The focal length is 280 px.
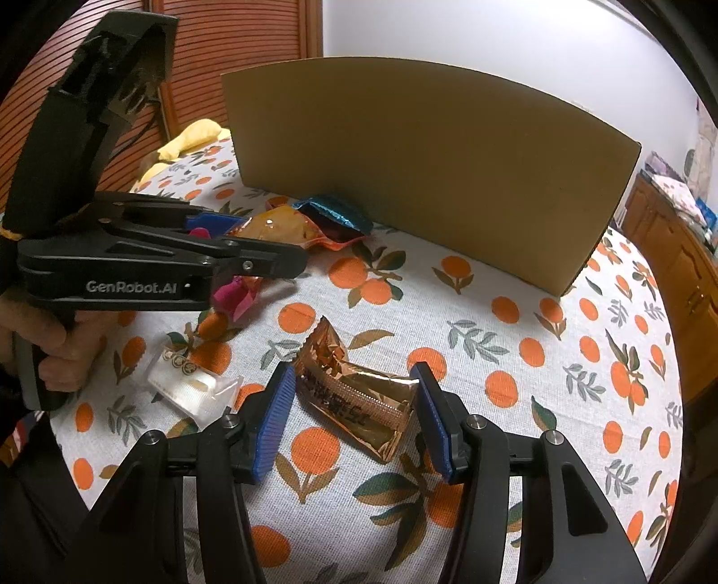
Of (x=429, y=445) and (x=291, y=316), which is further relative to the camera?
(x=291, y=316)

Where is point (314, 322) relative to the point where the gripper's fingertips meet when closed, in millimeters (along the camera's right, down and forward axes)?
(-21, -23, 17)

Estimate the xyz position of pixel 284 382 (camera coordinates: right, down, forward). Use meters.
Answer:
(-0.027, 0.034, 0.106)

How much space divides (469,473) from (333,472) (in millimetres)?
59

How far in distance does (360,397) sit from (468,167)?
13.4 cm

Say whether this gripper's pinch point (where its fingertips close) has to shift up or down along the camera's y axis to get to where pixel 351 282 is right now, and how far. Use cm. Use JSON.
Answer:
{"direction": "up", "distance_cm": 4.6}

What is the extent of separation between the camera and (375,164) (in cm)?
16.8

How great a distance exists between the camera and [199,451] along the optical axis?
6.2 cm

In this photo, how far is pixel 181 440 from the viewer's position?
6.8 centimetres

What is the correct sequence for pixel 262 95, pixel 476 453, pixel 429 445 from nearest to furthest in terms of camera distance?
1. pixel 476 453
2. pixel 429 445
3. pixel 262 95

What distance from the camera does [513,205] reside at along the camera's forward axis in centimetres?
13.5

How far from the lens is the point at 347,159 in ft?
0.576

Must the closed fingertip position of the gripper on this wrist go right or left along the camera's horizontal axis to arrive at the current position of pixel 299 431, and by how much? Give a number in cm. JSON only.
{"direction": "left", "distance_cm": 2.4}

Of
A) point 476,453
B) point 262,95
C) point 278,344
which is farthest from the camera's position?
point 262,95

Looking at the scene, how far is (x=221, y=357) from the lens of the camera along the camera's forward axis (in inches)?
5.18

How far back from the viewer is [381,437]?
10.0 cm

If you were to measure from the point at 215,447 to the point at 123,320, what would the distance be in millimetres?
147

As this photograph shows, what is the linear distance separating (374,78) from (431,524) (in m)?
0.222

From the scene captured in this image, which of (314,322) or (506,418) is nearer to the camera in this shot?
(506,418)

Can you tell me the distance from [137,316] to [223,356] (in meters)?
0.083

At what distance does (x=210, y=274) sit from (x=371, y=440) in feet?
0.286

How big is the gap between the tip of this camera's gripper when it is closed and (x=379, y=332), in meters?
0.027

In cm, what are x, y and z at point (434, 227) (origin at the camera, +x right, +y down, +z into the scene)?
(5.7, -4.8, 18.0)

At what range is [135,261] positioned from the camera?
0.210 feet

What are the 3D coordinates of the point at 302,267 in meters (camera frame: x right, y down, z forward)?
(-0.027, -0.016, 0.149)

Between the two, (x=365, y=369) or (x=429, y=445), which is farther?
(x=365, y=369)

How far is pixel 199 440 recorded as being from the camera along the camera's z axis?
6.6 centimetres
